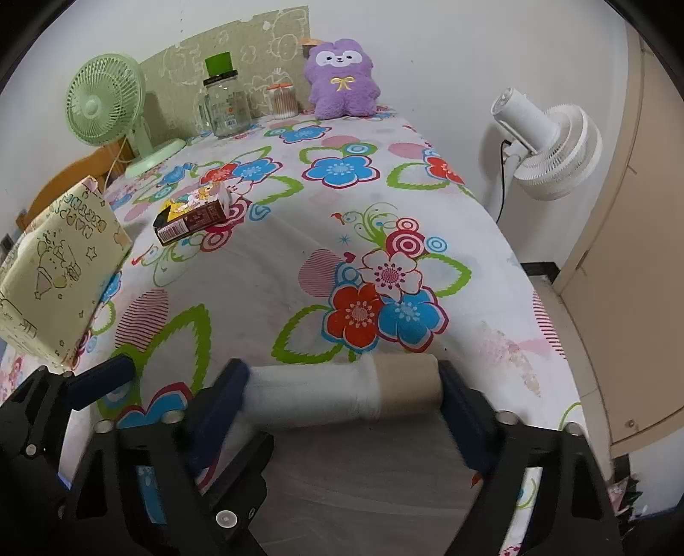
What's the depth to the flowered tablecloth at (274, 274)? That's 0.169m.
Under 0.3m from the camera, point (234, 274)? Return a boolean. True
Pick the farther one: point (517, 354) or point (167, 433). I think point (517, 354).
How far off is point (450, 229) from whoever took this picture? Depth: 0.183m.
Which is closest to the camera between point (446, 504) and point (379, 86)? Point (446, 504) is in front.
Judge whether point (262, 106) lies more than 0.4m away from the camera. Return a boolean. True
how far between the flowered tablecloth at (274, 274) and point (450, 229) They're about 0.133m apart.
